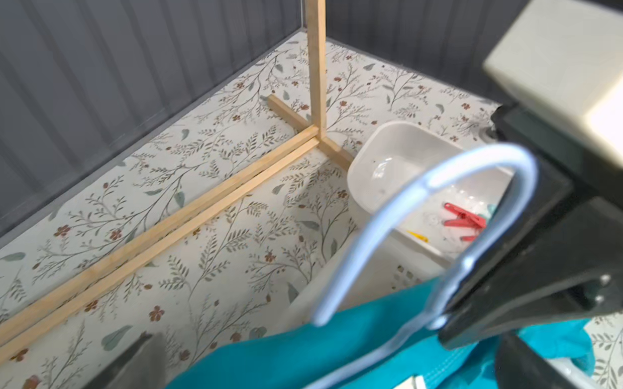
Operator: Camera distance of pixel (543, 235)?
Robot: 12.5 cm from the camera.
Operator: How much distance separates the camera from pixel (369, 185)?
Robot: About 49.3 cm.
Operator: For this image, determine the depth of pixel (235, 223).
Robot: I'd say 48.7 cm.
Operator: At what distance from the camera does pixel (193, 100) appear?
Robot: That's 67.2 cm.
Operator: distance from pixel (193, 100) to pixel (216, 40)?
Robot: Somewhere around 12.0 cm.
